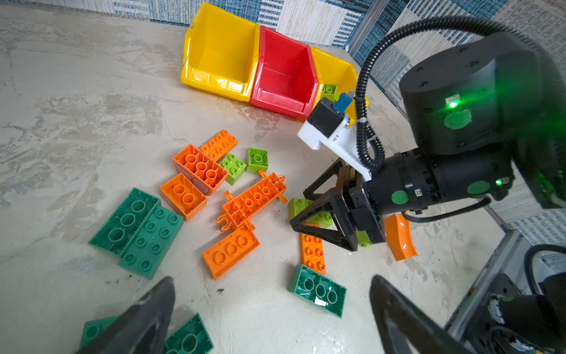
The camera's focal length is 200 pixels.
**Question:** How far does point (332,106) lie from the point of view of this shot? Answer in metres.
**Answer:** 0.20 metres

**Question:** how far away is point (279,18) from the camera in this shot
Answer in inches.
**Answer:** 23 inches

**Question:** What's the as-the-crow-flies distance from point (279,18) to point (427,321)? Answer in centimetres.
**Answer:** 71 centimetres

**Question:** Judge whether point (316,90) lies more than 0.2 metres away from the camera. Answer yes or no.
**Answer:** Yes

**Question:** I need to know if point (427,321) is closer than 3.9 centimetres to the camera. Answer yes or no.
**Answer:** No

